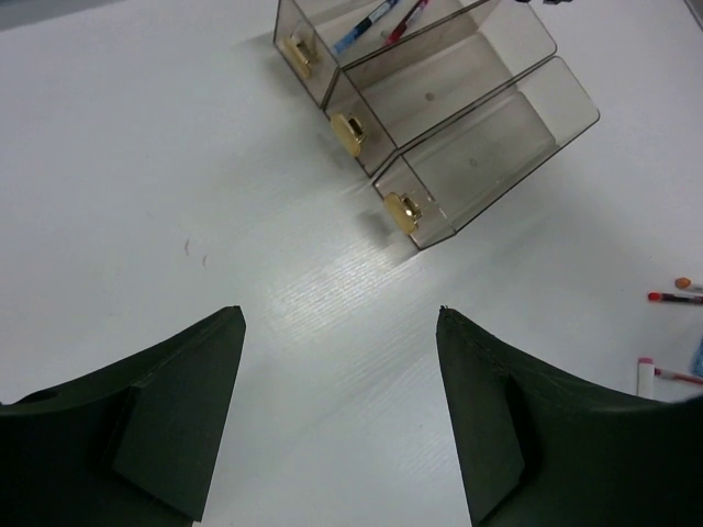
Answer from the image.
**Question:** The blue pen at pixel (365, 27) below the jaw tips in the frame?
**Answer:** no

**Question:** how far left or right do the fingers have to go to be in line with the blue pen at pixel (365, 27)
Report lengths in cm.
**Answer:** 1.9 to the right

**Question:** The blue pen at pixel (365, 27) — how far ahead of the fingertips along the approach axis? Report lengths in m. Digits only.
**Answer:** 0.367

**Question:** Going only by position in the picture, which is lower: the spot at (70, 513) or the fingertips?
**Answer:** the spot at (70, 513)

